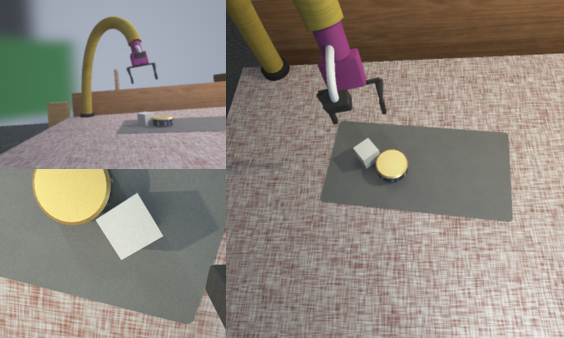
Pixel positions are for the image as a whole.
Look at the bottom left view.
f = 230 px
(1) What's the approach distance from the fingertips to the cube? Answer in a sentence.
Solution: The gripper's remaining advance to be level with the cube is 0.129 m.
(2) What is the depth gap between the gripper fingertips and the can, along the approach direction only? Answer in a sentence.
Solution: The axial distance from the jaws to the can is 0.161 m.
(3) The cube, left of the hand or right of it? Answer in a sentence.
Solution: The side of the gripper that the cube is on is the right.
